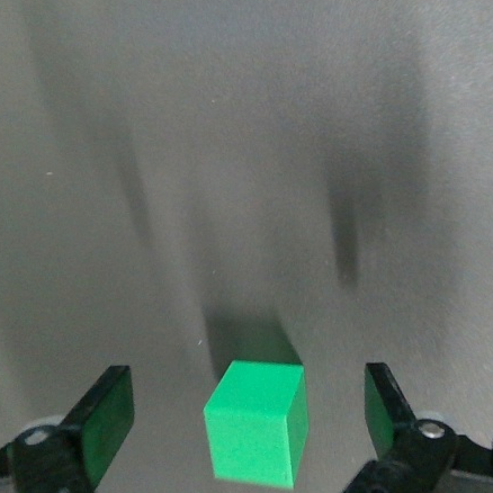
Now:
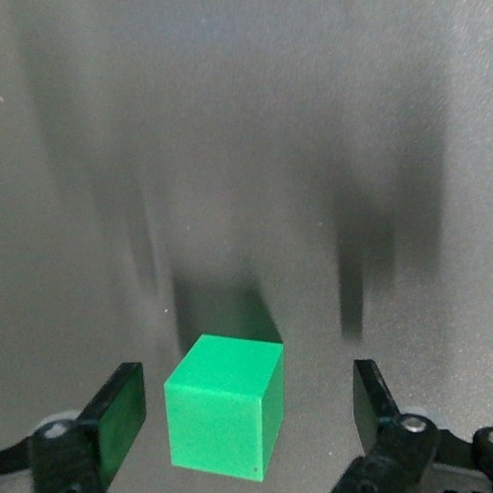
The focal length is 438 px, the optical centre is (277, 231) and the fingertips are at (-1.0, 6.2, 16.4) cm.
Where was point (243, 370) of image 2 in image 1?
[269, 391]
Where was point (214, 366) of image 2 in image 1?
[244, 389]
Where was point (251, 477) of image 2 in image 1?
[283, 485]
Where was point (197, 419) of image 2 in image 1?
[233, 438]
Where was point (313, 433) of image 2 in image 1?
[336, 443]
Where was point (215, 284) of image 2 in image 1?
[240, 317]
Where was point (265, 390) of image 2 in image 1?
[289, 408]
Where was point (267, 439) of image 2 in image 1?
[294, 451]
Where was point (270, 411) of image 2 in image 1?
[295, 427]
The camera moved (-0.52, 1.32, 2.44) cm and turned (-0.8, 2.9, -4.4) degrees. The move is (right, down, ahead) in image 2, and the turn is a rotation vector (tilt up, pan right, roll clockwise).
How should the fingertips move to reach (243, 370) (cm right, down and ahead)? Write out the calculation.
Same point in image 1: (269, 391)
Lens distortion: small
Without the rotation = (269, 391) rotated by (0.8, -2.9, 4.4) degrees = (235, 383)
Parallax in y = 383 - 370 = 13 px
Pixels from centre = 383 - 231 = 152 px
Depth = (focal length * move down - pixels from centre * move ahead) / parallax = (438 * 1.32 - 152 * 2.44) / 13 = (578.16 - 370.88) / 13 = 207.28 / 13 = 15.9 cm
Right of the camera = (x - centre x) * depth / focal length = (243 - 277) * 15.9 / 438 = -1.2 cm
Down from the camera = (y - centre y) * depth / focal length = (370 - 231) * 15.9 / 438 = 5.0 cm
Offset = (right, down, depth) - fingertips = (-1.2, 5.0, 15.9) - (-1.0, 6.2, 16.4) = (-0.2, -1.2, -0.5) cm
Would closing now pinch that exact spot? maybe
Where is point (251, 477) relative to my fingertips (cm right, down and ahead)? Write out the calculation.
Same point in image 1: (283, 485)
Lens distortion: small
Without the rotation = (283, 485) rotated by (0.8, -2.9, 4.4) degrees = (242, 476)
Parallax in x = 242 - 251 = -9 px, too small to triangulate
Depth ~ 14.6 cm
Right of the camera = (x - centre x) * depth / focal length = (251 - 277) * 14.6 / 438 = -0.9 cm
Down from the camera = (y - centre y) * depth / focal length = (477 - 231) * 14.6 / 438 = 8.2 cm
Offset = (right, down, depth) - fingertips = (-0.9, 8.2, 14.6) - (-1.0, 6.2, 16.4) = (0.1, 2.0, -1.8) cm
Would closing now pinch that exact spot? no
